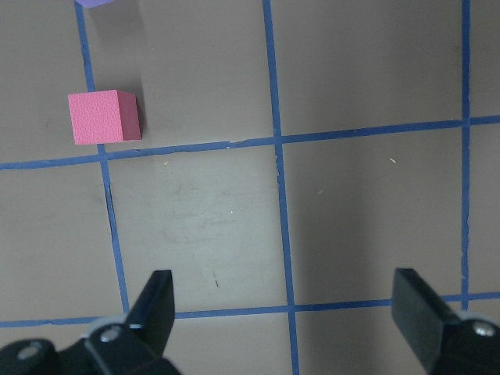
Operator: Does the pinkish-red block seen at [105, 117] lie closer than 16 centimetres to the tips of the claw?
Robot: No
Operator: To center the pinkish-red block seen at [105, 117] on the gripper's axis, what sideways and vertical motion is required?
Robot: 19.8 centimetres to the left, then 6.2 centimetres up
